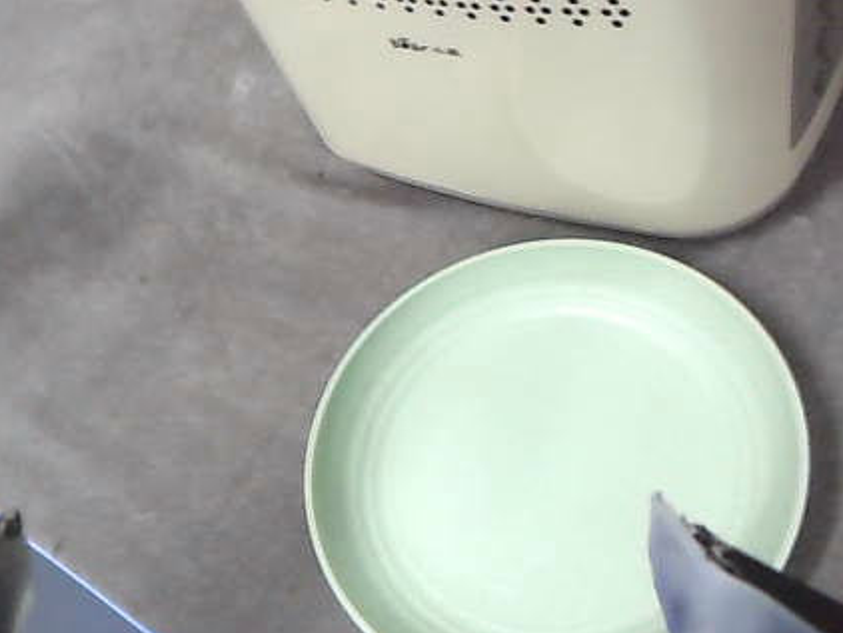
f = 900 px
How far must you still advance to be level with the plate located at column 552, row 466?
about 0.224 m
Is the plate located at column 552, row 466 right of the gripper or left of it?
right
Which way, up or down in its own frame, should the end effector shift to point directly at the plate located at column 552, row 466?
down
